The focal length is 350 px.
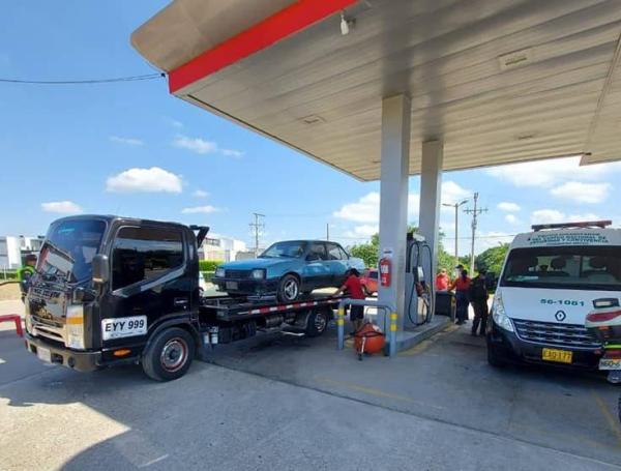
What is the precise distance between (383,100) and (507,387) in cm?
564

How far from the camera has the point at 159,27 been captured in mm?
5871

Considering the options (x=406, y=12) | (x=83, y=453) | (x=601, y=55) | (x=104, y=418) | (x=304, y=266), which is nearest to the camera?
(x=83, y=453)

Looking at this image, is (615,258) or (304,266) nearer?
(615,258)

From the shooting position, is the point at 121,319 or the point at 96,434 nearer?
the point at 96,434

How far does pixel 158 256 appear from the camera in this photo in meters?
5.00

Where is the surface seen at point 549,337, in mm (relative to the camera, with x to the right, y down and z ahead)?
(3222, 1384, 4781)

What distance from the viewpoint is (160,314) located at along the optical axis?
4918 millimetres

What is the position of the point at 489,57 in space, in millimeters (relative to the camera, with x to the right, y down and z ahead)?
(2933, -2925, 5816)

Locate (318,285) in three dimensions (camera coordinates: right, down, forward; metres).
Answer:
(0.19, 1.20, 8.53)

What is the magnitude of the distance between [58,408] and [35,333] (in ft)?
3.72

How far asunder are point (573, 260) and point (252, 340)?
20.1 feet

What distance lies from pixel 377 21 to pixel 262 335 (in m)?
6.52

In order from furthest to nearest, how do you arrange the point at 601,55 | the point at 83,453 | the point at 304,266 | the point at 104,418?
the point at 304,266 > the point at 601,55 > the point at 104,418 > the point at 83,453

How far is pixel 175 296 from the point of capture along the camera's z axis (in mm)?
5137

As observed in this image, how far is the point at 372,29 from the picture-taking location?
5.18 metres

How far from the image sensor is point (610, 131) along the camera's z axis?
30.3 feet

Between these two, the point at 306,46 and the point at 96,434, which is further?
the point at 306,46

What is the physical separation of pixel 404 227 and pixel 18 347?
26.7ft

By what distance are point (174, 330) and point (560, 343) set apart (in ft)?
17.3

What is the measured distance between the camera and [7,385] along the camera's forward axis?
4.93m

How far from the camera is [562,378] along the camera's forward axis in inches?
207

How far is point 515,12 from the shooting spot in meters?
4.78
